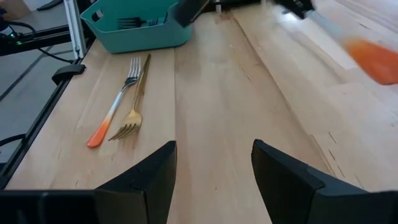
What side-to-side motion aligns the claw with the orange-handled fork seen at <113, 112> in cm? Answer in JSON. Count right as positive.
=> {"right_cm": -12.9}
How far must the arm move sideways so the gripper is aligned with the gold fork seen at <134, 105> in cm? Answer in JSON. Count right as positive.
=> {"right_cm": -10.0}
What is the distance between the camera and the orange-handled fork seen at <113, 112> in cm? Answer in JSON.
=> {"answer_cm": 28.1}
